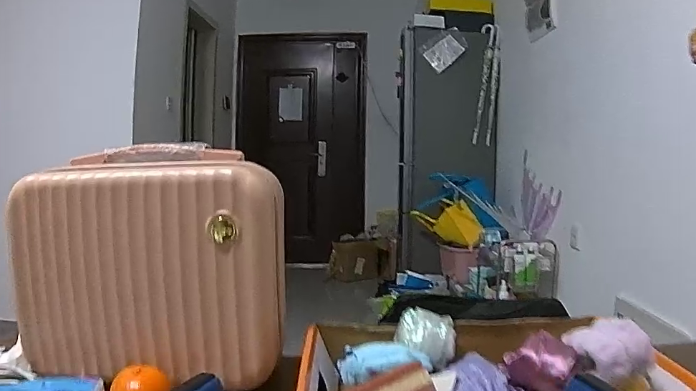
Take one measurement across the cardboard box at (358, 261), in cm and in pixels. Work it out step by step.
True size ≈ 40.1 cm
Edge pixels: (329, 261), (379, 261)
Size in the image = 379 − 329 = 50 px
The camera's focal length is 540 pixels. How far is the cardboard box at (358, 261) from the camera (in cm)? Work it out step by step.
Distance from the camera = focal length × true size / size in the image = 540 × 40.1 / 50 = 433.1 cm
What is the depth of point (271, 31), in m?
4.439
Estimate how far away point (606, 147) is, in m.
1.648
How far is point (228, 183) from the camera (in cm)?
47.5
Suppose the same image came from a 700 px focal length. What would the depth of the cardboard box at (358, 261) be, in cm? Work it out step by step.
Distance from the camera = focal length × true size / size in the image = 700 × 40.1 / 50 = 561.4 cm
